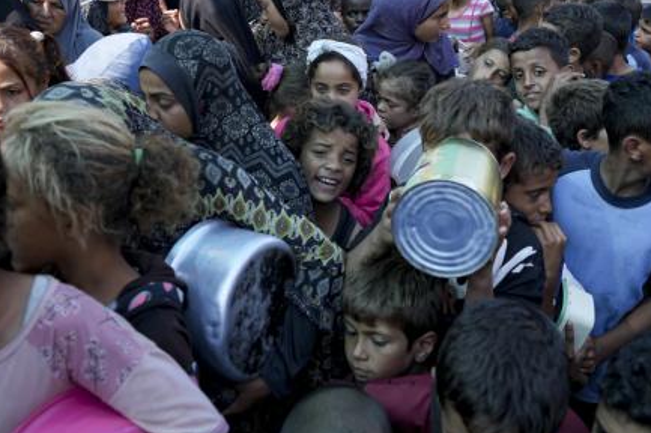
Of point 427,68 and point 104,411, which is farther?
point 427,68

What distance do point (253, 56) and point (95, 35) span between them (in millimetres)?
940

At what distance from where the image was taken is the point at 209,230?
6.73ft

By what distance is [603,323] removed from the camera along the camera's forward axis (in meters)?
2.78

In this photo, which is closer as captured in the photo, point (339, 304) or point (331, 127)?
point (339, 304)

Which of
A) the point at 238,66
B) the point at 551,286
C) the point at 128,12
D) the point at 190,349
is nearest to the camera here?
the point at 190,349

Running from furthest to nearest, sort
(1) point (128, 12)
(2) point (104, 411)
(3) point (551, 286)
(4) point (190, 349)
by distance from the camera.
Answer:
(1) point (128, 12)
(3) point (551, 286)
(4) point (190, 349)
(2) point (104, 411)

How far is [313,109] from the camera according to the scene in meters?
3.06

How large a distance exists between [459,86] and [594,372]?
39.9 inches

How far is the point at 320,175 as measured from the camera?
9.76 feet

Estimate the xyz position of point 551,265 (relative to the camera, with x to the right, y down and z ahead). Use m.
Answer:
(0.69, 0.15, 2.58)

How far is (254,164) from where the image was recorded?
280 centimetres

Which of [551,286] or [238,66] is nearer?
[551,286]

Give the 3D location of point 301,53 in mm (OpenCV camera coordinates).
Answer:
(-148, -988, 5047)

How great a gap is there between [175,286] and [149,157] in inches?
11.3

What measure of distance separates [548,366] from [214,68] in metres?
1.55

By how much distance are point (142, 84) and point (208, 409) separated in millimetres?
1635

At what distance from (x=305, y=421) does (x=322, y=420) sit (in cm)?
5

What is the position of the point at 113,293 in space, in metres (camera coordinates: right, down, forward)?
(-0.45, 0.16, 1.75)

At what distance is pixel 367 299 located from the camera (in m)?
2.27

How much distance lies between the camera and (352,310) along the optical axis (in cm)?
231

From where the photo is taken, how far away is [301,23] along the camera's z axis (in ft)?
16.6

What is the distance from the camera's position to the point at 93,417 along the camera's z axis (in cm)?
142
